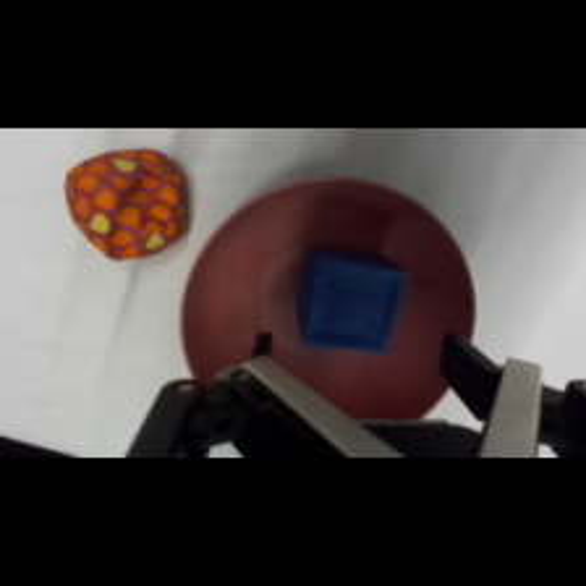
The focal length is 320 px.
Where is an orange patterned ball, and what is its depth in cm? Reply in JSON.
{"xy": [129, 205], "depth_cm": 17.5}
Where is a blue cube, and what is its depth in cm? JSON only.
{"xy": [346, 299], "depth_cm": 17.7}
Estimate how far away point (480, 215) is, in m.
0.239
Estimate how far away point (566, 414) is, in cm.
9.9
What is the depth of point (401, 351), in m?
0.235
